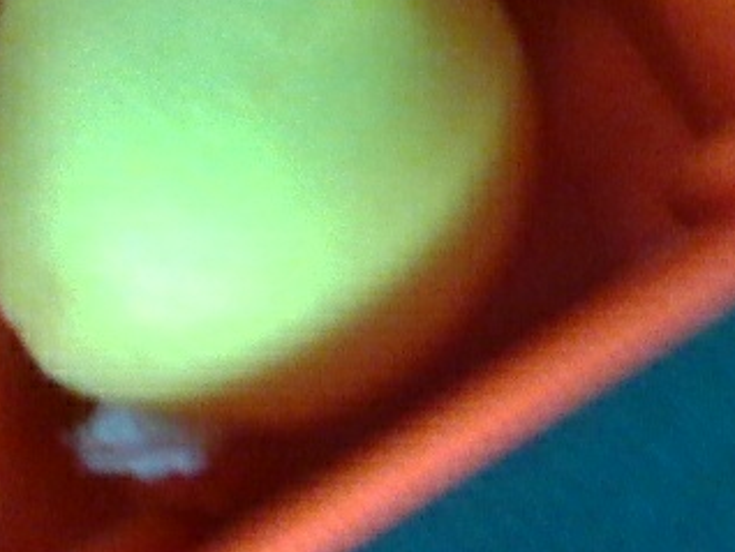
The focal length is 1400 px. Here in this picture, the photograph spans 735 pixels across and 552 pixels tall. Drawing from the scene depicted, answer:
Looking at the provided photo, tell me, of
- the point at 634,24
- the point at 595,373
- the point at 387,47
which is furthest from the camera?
the point at 634,24

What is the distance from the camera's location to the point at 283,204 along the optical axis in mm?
138

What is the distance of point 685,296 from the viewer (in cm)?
11.8

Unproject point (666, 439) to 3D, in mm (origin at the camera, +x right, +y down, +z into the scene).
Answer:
(42, 23, 197)

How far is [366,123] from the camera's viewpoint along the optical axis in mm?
139

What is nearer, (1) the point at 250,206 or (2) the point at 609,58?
(1) the point at 250,206

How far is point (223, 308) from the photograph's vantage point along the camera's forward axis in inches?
5.59

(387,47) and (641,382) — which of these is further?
(641,382)

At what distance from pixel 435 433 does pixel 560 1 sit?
0.305 ft

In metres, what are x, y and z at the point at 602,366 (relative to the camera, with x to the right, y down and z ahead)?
(0.020, 0.008, 0.119)

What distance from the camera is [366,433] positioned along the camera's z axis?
0.20 meters

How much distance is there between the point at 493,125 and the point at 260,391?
1.50 inches

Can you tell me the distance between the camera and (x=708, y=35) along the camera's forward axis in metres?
0.14

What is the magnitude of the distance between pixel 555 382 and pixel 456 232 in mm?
35

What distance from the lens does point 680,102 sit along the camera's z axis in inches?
7.37

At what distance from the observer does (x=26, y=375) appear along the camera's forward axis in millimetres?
193

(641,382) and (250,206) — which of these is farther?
(641,382)

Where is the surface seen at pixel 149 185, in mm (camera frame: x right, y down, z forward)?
(-21, -9, 137)

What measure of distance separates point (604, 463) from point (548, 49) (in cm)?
5.9

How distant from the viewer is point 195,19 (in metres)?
0.14

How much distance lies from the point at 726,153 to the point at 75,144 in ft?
0.21

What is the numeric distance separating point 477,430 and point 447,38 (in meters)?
0.05

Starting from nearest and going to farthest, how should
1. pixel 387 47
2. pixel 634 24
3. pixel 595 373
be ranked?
pixel 595 373
pixel 387 47
pixel 634 24
